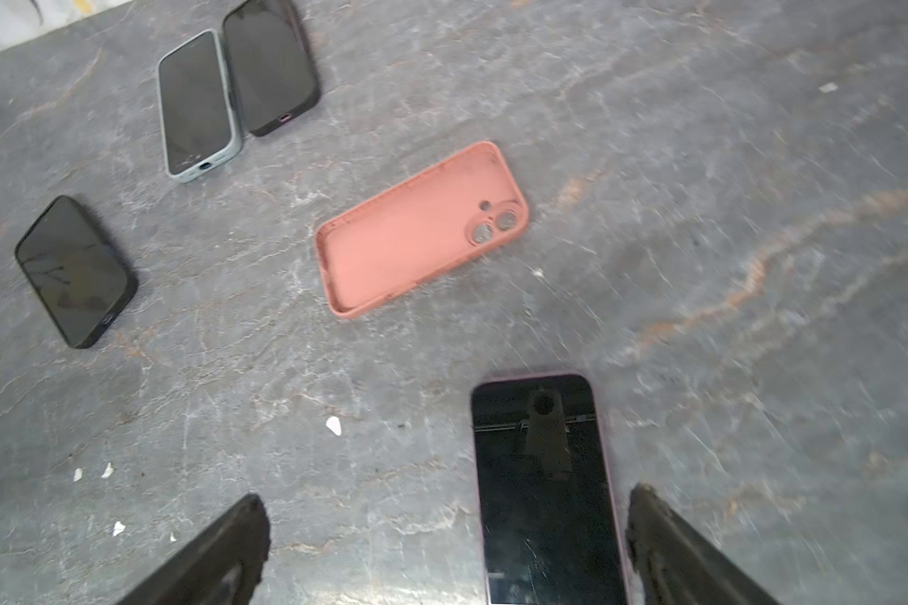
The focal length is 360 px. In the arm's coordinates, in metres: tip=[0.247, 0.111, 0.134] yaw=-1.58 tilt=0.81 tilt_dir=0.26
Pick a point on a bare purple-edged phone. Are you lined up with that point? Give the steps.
Bare purple-edged phone: at (544, 500)
Where the gripper would land, going straight down: (500, 469)
Gap right in the picture ~ 0.022 m
Gap up in the picture ~ -0.014 m
Picture right, in the arm's axes = (cos(yaw), sin(yaw)) = (cos(-1.58), sin(-1.58)) = (-0.009, -1.000)
Picture up, in the arm's axes = (-sin(yaw), cos(yaw)) = (1.000, -0.009)
Move = gap right * picture right + gap up * picture up = 0.022 * (-0.009, -1.000) + (-0.014) * (1.000, -0.009) = (-0.014, -0.022) m
New position = tip + move = (0.247, 0.111) + (-0.014, -0.022) = (0.233, 0.089) m
Distance to move = sqrt((-0.014)**2 + (-0.022)**2) = 0.026 m
Lined up (within 0.02 m)? 0.026 >= 0.02, so no
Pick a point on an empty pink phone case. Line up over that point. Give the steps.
Empty pink phone case: at (420, 228)
Where the gripper would land, going straight down: (500, 469)
Gap right in the picture ~ -0.049 m
Gap up in the picture ~ 0.150 m
Picture right, in the arm's axes = (cos(yaw), sin(yaw)) = (cos(-1.58), sin(-1.58)) = (-0.009, -1.000)
Picture up, in the arm's axes = (-sin(yaw), cos(yaw)) = (1.000, -0.009)
Move = gap right * picture right + gap up * picture up = -0.049 * (-0.009, -1.000) + 0.150 * (1.000, -0.009) = (0.150, 0.048) m
New position = tip + move = (0.247, 0.111) + (0.150, 0.048) = (0.397, 0.159) m
Distance to move = sqrt(0.150**2 + 0.048**2) = 0.157 m
Lined up to begin with (within 0.02 m)? 0.157 >= 0.02, so no
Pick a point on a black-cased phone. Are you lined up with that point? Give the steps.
Black-cased phone: at (75, 272)
Where the gripper would land, going straight down: (500, 469)
Gap right in the picture ~ -0.371 m
Gap up in the picture ~ 0.150 m
Picture right, in the arm's axes = (cos(yaw), sin(yaw)) = (cos(-1.58), sin(-1.58)) = (-0.009, -1.000)
Picture up, in the arm's axes = (-sin(yaw), cos(yaw)) = (1.000, -0.009)
Move = gap right * picture right + gap up * picture up = -0.371 * (-0.009, -1.000) + 0.150 * (1.000, -0.009) = (0.153, 0.370) m
New position = tip + move = (0.247, 0.111) + (0.153, 0.370) = (0.400, 0.481) m
Distance to move = sqrt(0.153**2 + 0.370**2) = 0.400 m
Lined up (within 0.02 m)? 0.400 >= 0.02, so no
